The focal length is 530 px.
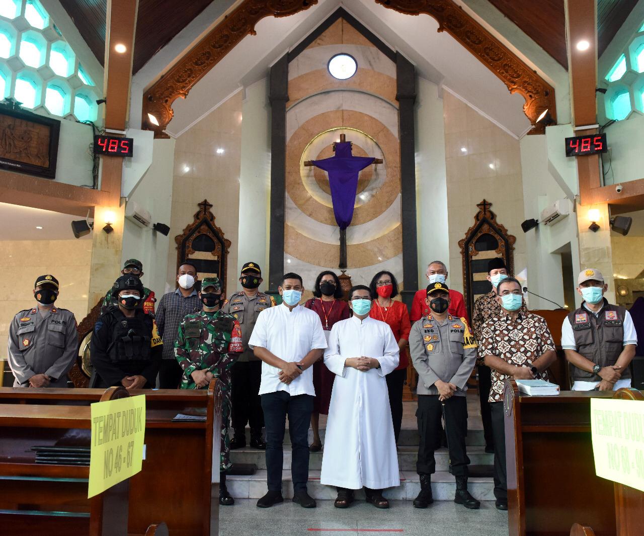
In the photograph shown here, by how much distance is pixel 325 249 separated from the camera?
29.5 feet

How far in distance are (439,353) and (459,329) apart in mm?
217

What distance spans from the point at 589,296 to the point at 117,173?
17.7ft

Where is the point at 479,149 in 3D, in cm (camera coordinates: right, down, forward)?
(255, -193, 862)

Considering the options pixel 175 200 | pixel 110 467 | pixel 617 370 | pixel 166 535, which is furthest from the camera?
pixel 175 200

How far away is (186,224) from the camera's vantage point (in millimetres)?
8438

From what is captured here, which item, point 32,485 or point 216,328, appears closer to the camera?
point 32,485

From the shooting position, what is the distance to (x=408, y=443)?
14.0ft

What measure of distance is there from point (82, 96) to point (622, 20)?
6.74m

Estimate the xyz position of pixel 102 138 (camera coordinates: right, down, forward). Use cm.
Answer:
(-267, -158, 646)

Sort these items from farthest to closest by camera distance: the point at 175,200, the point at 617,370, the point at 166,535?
the point at 175,200, the point at 617,370, the point at 166,535

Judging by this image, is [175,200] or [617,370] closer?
[617,370]

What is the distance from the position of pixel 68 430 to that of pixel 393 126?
26.9ft

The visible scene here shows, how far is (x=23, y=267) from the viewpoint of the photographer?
30.8 feet

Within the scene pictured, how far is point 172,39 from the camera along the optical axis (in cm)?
701

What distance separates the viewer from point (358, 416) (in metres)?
3.45

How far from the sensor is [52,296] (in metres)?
3.85

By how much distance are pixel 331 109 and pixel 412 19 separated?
2.01 m

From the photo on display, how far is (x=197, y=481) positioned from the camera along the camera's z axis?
2645 mm

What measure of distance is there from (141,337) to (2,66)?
4.68 metres

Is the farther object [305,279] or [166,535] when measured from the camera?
[305,279]

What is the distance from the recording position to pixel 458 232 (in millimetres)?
8555

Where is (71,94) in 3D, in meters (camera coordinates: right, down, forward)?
(-3.15, -2.18, 6.67)
